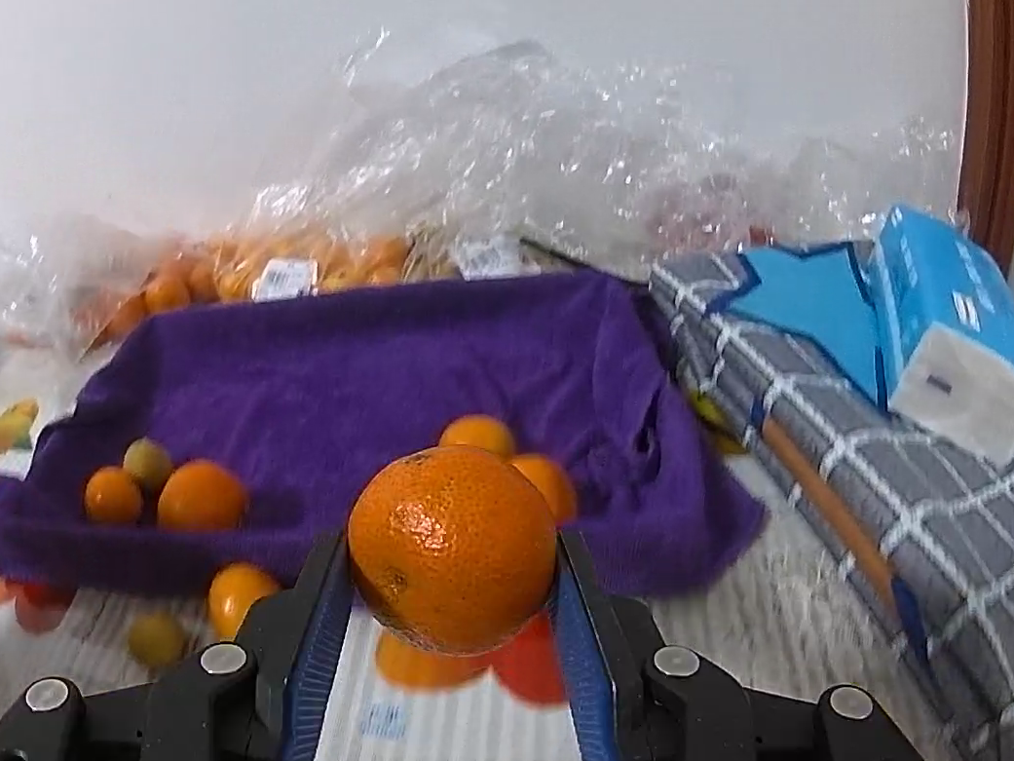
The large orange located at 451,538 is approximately 4.0 centimetres in width.
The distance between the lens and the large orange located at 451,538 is 10.3 centimetres.
